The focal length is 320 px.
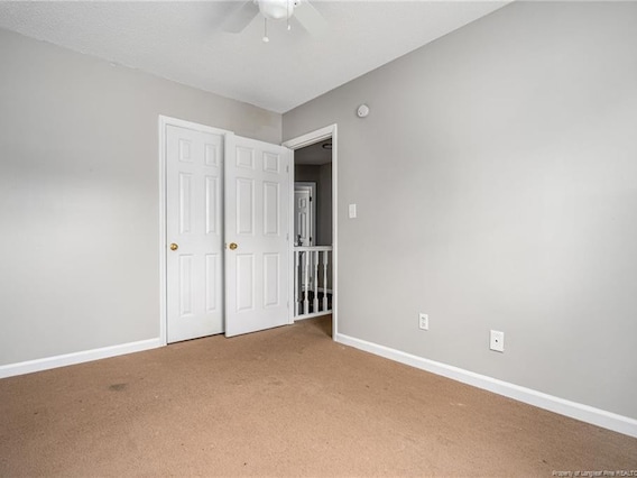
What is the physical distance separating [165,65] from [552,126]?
9.42ft

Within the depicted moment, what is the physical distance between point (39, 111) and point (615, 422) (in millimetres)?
4068

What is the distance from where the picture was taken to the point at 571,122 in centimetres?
177

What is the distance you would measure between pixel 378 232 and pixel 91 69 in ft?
8.75

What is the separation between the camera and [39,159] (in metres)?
2.35

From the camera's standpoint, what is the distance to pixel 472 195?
2.16 m

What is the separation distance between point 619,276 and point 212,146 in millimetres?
3212

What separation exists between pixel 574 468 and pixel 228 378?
1.91m

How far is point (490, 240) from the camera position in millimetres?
2077

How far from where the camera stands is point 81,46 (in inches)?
95.6

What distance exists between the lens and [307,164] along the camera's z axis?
242 inches

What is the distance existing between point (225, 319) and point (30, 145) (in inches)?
81.7

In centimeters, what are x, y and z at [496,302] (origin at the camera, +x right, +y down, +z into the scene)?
(112, 40, 205)

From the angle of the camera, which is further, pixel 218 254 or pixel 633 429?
pixel 218 254

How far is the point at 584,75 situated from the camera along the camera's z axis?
1.73 meters

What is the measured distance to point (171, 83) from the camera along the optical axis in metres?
2.96

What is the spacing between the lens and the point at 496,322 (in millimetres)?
2056

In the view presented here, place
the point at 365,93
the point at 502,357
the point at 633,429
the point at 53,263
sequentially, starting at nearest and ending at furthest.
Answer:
the point at 633,429
the point at 502,357
the point at 53,263
the point at 365,93

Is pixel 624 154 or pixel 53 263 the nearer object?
pixel 624 154

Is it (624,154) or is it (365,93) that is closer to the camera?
(624,154)

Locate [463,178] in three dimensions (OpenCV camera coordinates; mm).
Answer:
(985, -407, 2204)

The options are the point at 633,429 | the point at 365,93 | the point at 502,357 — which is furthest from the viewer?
the point at 365,93

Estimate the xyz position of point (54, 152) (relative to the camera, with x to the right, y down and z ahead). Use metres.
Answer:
(-1.99, -0.65, 2.40)
